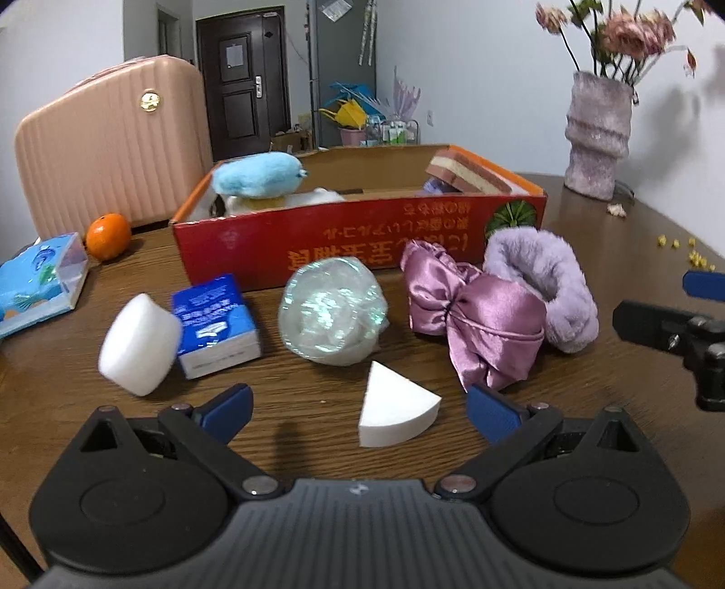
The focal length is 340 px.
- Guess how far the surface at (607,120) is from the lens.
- ~0.408 m
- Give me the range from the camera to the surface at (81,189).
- ~0.330 m
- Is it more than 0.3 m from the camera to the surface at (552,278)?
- no
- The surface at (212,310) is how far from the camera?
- ~0.212 m
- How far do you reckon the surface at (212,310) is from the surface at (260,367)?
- ~0.051 m
